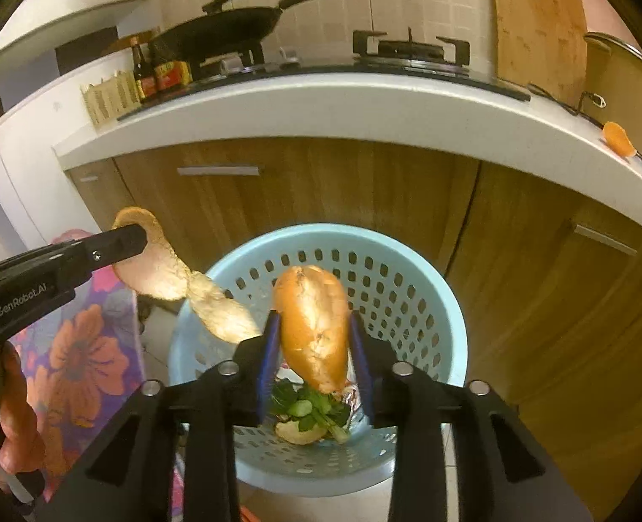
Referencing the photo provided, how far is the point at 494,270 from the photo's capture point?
0.268 m

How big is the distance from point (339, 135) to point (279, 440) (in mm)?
358

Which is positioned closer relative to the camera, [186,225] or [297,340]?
[297,340]

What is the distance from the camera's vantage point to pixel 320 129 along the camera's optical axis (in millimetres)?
210

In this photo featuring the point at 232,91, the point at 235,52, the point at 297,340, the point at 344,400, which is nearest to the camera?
the point at 297,340

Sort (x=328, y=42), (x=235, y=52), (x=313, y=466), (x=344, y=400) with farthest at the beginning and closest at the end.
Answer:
(x=328, y=42) > (x=235, y=52) > (x=344, y=400) > (x=313, y=466)

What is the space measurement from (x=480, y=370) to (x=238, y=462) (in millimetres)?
515

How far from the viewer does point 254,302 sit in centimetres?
32.3

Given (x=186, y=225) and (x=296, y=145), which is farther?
(x=186, y=225)

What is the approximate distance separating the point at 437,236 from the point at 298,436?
30.7cm

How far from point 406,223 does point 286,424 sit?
11.80 inches

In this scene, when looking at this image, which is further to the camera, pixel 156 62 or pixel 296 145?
pixel 156 62

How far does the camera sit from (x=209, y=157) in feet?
0.966

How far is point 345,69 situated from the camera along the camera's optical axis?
0.757 feet

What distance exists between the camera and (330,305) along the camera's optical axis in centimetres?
11.9

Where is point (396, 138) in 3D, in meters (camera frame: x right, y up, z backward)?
(0.063, 0.101, -0.193)

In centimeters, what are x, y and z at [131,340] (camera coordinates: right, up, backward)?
(-15.9, -6.8, -16.9)

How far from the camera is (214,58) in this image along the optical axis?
1.385 feet

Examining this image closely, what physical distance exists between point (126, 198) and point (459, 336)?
63.0 centimetres

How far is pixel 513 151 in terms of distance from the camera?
155 mm

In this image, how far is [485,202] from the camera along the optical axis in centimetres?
21.7

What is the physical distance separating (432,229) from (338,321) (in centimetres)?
19.9

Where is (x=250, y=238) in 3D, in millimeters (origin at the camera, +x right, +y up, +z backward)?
(-108, 35, -391)
